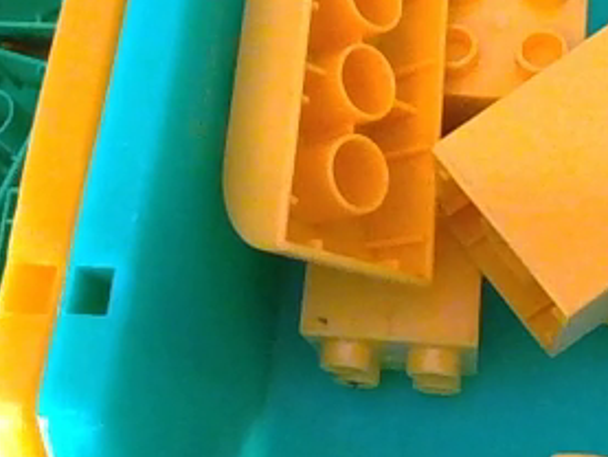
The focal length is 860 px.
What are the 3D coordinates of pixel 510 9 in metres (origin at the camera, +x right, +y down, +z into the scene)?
(0.039, -0.041, 0.158)

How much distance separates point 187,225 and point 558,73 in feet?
0.199

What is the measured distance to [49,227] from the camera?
12.2cm

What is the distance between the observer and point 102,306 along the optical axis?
0.117m

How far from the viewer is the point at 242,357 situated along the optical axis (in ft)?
0.545

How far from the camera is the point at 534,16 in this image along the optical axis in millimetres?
157

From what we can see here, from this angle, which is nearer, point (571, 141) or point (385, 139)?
point (571, 141)

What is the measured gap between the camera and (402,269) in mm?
142

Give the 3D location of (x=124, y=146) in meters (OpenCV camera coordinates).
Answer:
(-0.026, -0.012, 0.122)

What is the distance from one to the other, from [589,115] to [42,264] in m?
0.081

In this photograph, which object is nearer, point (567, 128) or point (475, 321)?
point (567, 128)

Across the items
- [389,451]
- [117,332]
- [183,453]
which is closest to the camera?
[117,332]

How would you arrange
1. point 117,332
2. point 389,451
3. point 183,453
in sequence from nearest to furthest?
1. point 117,332
2. point 183,453
3. point 389,451

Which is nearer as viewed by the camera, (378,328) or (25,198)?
(25,198)

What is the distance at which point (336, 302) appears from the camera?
15.4 centimetres

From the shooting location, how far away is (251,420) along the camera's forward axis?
178 mm

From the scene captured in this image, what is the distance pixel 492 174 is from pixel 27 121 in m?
0.119

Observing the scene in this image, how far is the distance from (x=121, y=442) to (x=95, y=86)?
52 mm

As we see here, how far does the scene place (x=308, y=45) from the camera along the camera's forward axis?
140 mm

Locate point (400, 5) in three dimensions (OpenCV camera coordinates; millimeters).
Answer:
(17, -39, 146)

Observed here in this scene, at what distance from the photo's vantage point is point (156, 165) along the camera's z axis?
0.122 meters

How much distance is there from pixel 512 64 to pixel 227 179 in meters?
0.057
